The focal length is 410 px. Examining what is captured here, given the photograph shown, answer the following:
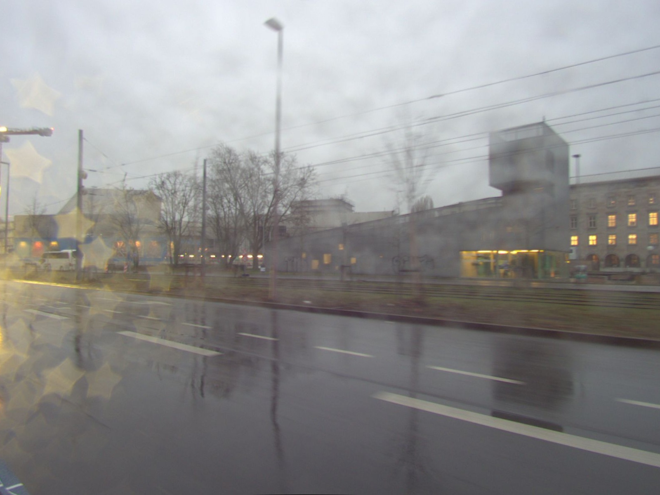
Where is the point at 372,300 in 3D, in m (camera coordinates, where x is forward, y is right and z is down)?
(13.95, 1.41, 1.73)

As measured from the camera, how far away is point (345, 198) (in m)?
26.2

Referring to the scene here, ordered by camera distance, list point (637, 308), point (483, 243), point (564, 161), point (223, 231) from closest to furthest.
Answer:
point (637, 308), point (483, 243), point (564, 161), point (223, 231)

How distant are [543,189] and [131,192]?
59.0 m

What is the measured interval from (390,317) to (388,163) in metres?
4.53

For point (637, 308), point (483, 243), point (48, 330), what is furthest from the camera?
point (483, 243)

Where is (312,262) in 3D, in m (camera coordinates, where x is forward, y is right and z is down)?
(54.10, -2.37, 1.98)

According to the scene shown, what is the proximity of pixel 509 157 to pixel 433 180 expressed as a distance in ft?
103

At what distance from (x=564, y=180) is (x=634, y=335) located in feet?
132

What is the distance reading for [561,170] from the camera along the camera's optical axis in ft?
135

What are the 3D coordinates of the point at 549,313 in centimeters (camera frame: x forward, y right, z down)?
(1025, 527, 156)

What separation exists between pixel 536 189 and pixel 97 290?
38.0 metres

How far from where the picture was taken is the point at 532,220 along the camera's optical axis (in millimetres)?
37066

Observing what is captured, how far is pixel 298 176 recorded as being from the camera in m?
73.8

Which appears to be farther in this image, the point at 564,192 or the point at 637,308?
the point at 564,192

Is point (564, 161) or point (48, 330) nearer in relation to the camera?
point (48, 330)

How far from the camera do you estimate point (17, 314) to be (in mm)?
11284

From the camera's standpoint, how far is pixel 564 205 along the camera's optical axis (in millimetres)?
41919

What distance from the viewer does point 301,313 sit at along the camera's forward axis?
36.2 ft

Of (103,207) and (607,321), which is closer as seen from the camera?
(607,321)

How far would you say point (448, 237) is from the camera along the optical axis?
42059mm

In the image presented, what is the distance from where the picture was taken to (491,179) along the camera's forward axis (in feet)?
130

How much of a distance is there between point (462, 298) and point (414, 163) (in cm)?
491
